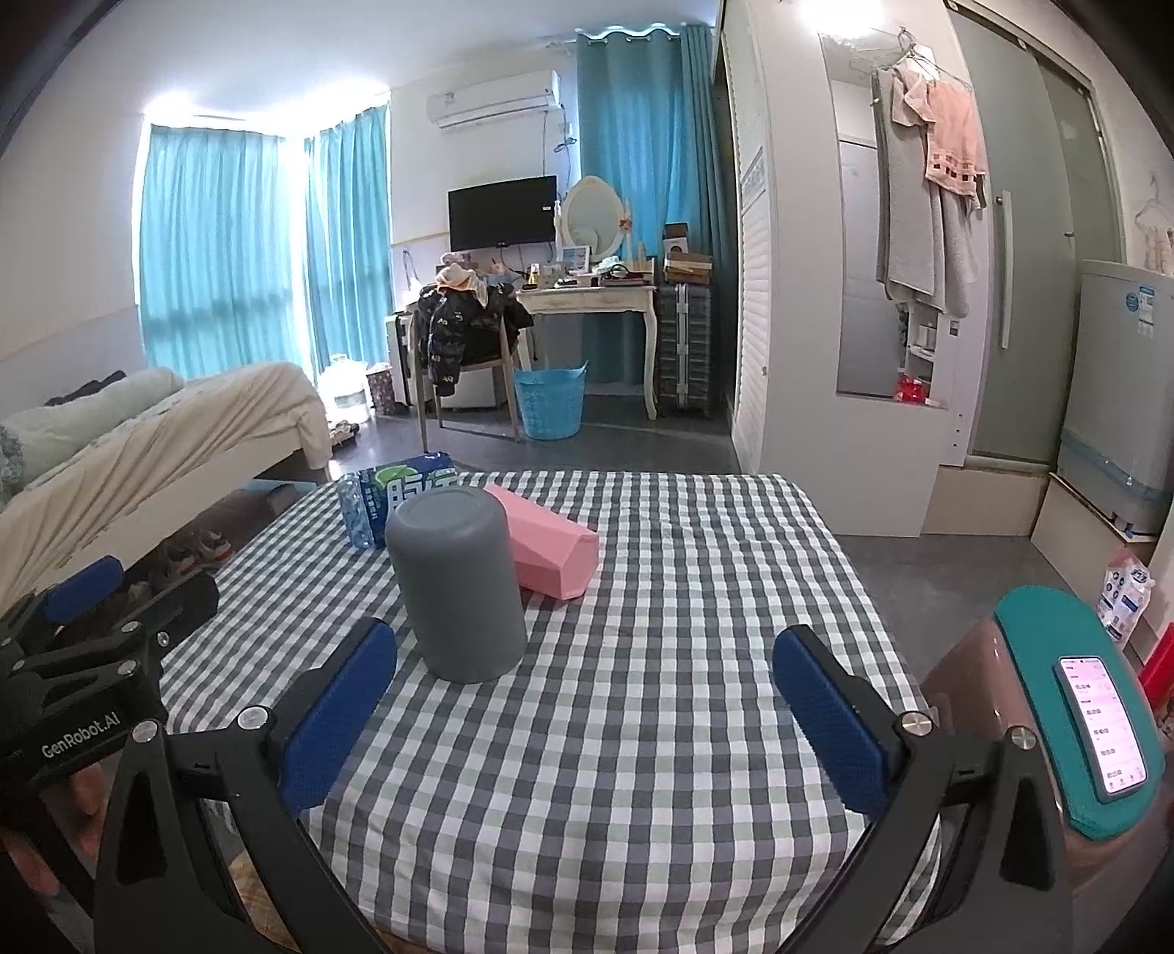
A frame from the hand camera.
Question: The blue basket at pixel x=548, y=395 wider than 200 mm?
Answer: Yes

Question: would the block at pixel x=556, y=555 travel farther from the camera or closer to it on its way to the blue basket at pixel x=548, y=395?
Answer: Farther

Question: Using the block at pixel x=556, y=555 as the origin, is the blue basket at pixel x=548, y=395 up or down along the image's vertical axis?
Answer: Up

